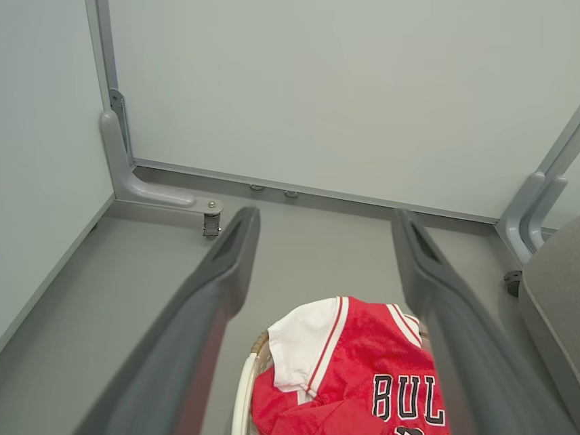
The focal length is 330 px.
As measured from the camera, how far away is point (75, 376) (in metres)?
0.514

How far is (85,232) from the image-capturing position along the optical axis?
0.610 meters

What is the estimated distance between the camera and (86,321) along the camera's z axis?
0.577 meters

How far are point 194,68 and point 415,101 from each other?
1.484 feet

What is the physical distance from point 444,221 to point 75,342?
0.885 meters

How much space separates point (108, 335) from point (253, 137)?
0.460 metres

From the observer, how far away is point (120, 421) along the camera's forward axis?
0.055 m

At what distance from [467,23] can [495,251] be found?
581mm

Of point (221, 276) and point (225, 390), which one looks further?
point (225, 390)

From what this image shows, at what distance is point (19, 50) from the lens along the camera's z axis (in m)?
0.383

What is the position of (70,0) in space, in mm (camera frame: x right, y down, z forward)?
(-300, -297, 444)

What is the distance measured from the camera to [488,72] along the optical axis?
1.999 ft

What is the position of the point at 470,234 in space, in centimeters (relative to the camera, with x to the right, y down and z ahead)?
(50.9, 4.8, 89.0)

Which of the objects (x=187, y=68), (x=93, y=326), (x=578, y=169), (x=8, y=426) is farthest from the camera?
(x=578, y=169)

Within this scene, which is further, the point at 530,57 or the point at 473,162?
the point at 473,162

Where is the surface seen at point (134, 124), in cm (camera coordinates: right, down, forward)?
(-33.5, -20.4, 73.0)

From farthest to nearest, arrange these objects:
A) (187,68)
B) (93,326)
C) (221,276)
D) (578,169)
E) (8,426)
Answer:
1. (578,169)
2. (187,68)
3. (93,326)
4. (8,426)
5. (221,276)

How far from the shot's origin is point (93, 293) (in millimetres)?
616

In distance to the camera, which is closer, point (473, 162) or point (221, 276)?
point (221, 276)

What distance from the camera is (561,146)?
69.8cm

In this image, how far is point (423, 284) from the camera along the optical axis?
0.260ft

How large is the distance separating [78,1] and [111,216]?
1.432ft

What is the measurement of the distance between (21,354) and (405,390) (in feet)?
1.865
